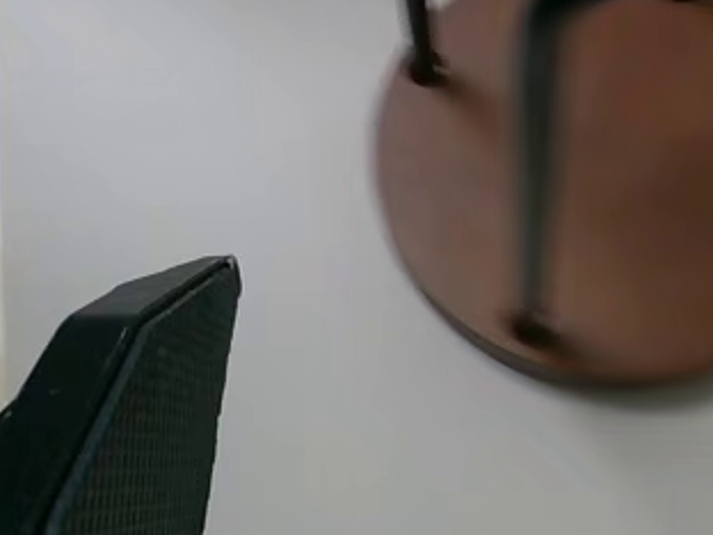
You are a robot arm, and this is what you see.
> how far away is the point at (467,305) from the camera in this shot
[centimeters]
Roughly 18.8 cm.
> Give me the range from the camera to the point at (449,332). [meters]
Its depth is about 0.190 m.
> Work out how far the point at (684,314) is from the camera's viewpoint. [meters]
Looks like 0.179 m.
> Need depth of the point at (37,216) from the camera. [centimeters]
Depth: 21.1 cm.
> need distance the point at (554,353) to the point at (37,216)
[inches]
It's about 4.7 in.
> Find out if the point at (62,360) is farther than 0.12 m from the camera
No
